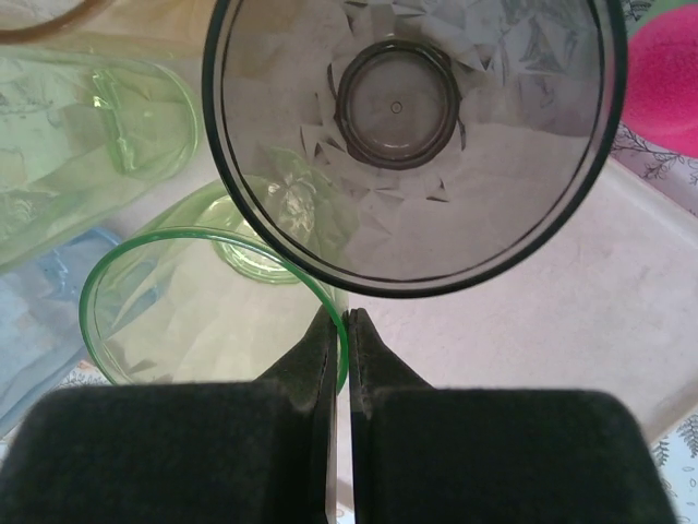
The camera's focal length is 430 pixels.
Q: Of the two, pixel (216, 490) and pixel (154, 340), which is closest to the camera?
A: pixel (216, 490)
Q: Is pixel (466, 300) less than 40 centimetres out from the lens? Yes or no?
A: yes
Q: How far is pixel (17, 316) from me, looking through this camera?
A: approx. 28.1 centimetres
